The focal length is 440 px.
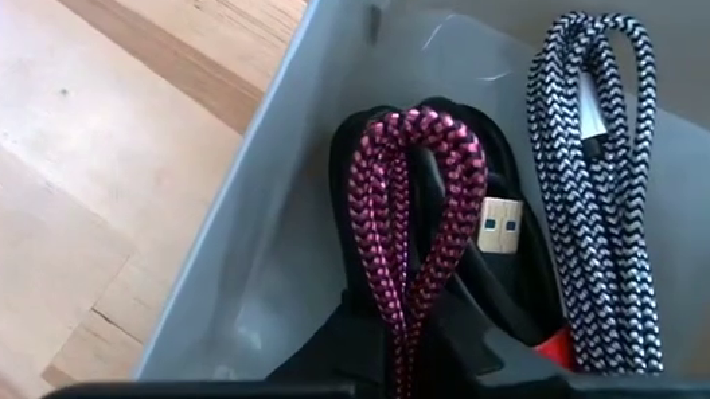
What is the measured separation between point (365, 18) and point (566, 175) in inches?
2.74

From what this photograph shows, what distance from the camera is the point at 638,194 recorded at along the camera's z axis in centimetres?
10.2

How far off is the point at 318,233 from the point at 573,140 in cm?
7.0

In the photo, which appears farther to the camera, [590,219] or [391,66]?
[391,66]

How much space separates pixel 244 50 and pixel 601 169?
101 millimetres

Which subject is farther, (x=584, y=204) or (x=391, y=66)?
(x=391, y=66)

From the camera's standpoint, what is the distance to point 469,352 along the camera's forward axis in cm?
6.4

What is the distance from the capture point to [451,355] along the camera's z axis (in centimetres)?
6.4

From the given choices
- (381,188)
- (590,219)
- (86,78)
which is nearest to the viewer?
(381,188)

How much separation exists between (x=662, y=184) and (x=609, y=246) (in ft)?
0.142

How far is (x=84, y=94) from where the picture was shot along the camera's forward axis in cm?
12.4

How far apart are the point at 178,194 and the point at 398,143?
7.3 cm

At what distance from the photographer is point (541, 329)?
0.349 ft

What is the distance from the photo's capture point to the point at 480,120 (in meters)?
0.122

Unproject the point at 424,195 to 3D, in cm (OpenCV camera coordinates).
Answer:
(1.5, -0.1, 9.6)

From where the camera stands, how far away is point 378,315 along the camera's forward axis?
7.9 centimetres

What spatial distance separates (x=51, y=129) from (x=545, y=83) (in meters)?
0.134

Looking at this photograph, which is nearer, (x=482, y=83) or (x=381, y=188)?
(x=381, y=188)

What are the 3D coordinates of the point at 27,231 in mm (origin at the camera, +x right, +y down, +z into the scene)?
(-92, 9, 121)

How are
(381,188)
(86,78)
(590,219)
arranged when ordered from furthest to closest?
(86,78)
(590,219)
(381,188)

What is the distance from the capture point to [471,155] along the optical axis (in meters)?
0.078

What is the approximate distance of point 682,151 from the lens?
128 millimetres

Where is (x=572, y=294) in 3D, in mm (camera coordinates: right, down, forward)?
(51, 22, 101)
